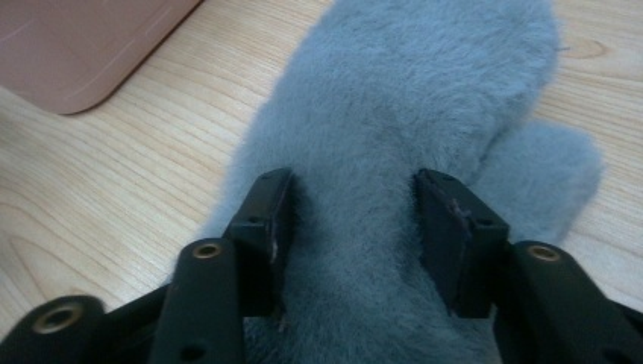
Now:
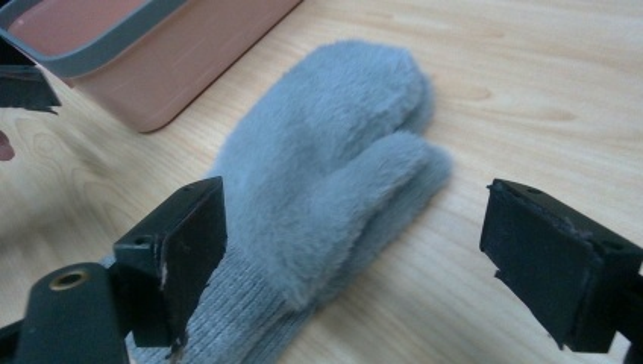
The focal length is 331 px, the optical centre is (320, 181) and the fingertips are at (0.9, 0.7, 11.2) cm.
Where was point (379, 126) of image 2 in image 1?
[510, 119]
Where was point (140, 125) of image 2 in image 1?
[60, 102]
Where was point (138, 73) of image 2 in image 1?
[41, 13]
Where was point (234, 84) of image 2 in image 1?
[205, 35]
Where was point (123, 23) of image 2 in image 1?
out of view
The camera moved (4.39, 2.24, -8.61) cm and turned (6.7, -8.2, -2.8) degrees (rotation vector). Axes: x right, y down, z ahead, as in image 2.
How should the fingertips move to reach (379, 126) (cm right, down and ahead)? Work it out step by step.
Match in image 1: (510, 119)
Lens distortion: small
Corrected for the turn = (510, 119) rotated by (-6.7, 8.2, 2.8) degrees = (578, 166)
Parallax in x = 578 − 379 = 199 px
Pixels from centre = 578 − 320 = 258 px
Depth = (focal length × move right − pixels from centre × move ahead) / parallax = (331 × 4.39 − 258 × (-8.61)) / 199 = (1453.09 − (-2221.38)) / 199 = 3674.47 / 199 = 18.5 cm
Right of the camera = (x − centre x) × depth / focal length = (379 − 320) × 18.5 / 331 = 3.3 cm
Down from the camera = (y − centre y) × depth / focal length = (126 − 181) × 18.5 / 331 = -3.1 cm
From the fingertips = (right, down, depth) − fingertips = (3.3, -3.1, 18.5) − (0.9, 0.7, 11.2) = (2.4, -3.8, 7.3) cm
Between the fingers? no
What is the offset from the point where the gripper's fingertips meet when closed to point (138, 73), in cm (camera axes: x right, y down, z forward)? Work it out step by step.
Match in image 1: (41, 13)
Lens distortion: small
Corrected for the turn = (41, 13) rotated by (-6.7, 8.2, 2.8) degrees = (131, 62)
Parallax in y = 62 − 73 = -11 px
Pixels from centre = 62 − 181 = -119 px
Depth = (focal length × move down − pixels from centre × move ahead) / parallax = (331 × 2.24 − (-119) × (-8.61)) / (-11) = (741.44 − 1024.59) / (-11) = -283.15 / (-11) = 25.7 cm
Right of the camera ≈ -14.3 cm
Down from the camera ≈ -8.5 cm
From the fingertips = (right, down, depth) − fingertips = (-14.3, -8.5, 25.7) − (0.9, 0.7, 11.2) = (-15.2, -9.2, 14.5) cm
Between the fingers? no
